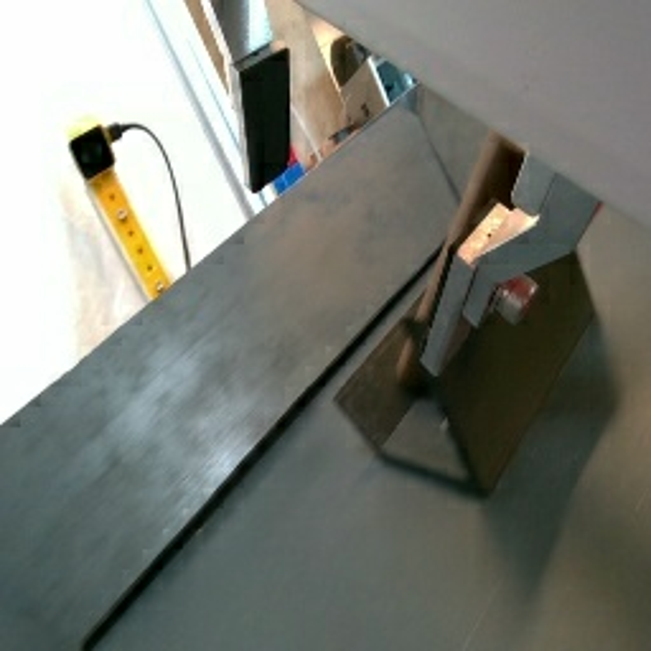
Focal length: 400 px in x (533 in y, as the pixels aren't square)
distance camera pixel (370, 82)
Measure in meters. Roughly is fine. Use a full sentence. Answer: From the viewpoint of this photo, pixel (370, 82) is 2.81 meters away.
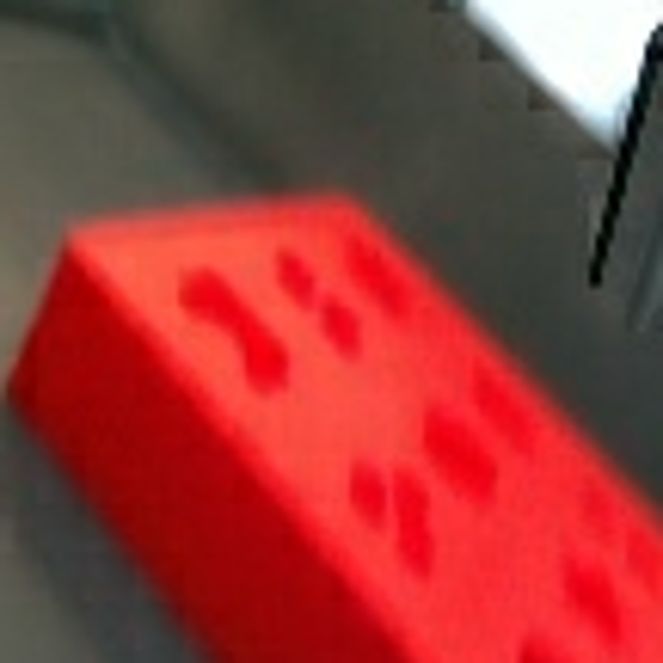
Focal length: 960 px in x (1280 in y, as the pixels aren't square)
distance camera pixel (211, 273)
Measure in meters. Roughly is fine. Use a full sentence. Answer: From the viewpoint of this photo, pixel (211, 273) is 0.36 meters away.
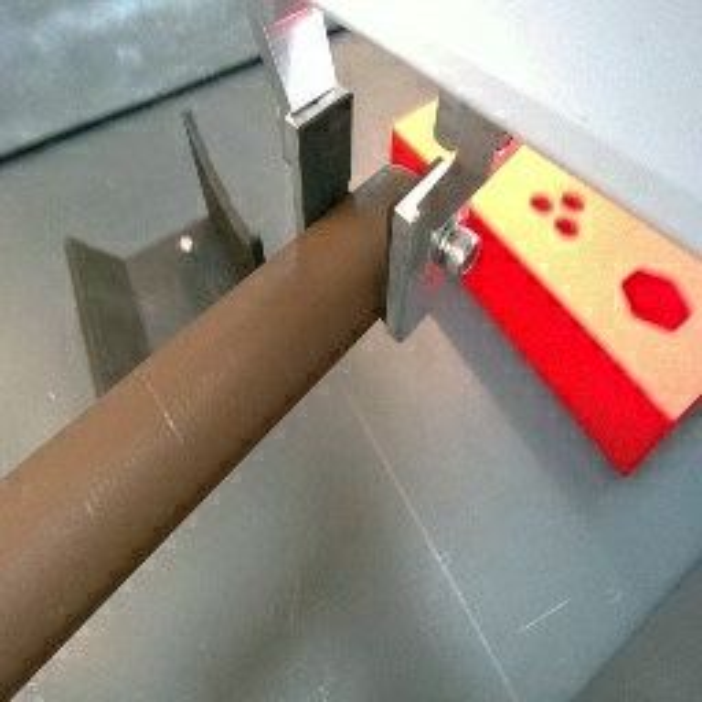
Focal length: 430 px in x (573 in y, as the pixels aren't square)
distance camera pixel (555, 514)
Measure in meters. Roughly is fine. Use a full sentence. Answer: From the viewpoint of this photo, pixel (555, 514) is 0.23 meters away.
